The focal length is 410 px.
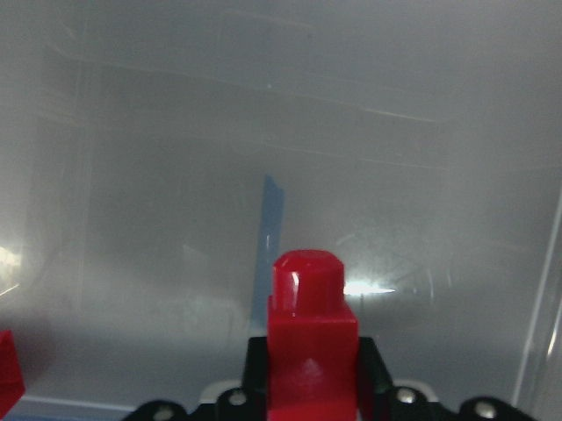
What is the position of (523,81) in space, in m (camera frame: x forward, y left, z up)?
(0.186, -0.110, 0.059)

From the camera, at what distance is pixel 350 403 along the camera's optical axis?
0.13m

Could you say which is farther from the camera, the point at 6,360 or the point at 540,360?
the point at 540,360

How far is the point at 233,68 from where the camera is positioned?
176 millimetres

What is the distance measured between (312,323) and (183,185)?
0.09 meters

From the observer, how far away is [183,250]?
18.6cm

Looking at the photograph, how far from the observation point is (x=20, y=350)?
186 millimetres

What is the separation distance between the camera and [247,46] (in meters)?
0.17

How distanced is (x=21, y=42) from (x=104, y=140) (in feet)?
0.17

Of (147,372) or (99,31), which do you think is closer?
(99,31)

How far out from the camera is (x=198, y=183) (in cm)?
18.2

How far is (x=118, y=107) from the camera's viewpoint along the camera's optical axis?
0.574 ft

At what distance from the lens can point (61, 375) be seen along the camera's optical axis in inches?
7.46

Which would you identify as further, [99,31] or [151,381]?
[151,381]

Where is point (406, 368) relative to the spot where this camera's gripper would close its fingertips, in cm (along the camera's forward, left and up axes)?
(4.2, -4.9, -2.1)

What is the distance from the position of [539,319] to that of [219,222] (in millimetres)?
167

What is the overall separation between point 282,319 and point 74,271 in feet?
0.35

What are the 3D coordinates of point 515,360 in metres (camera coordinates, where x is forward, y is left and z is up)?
(0.206, -0.117, -0.077)

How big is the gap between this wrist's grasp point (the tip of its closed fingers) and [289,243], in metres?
0.05

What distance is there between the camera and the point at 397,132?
0.607 ft

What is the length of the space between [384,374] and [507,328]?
11.0 cm

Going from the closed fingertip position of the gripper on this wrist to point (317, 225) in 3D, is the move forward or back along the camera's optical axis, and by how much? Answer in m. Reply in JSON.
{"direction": "forward", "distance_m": 0.028}

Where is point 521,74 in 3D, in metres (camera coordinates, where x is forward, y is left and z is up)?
(0.185, -0.108, 0.062)

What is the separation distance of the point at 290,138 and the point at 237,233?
0.163 ft

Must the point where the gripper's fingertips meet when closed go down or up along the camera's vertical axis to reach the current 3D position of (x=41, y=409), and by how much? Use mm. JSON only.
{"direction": "down", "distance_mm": 36}
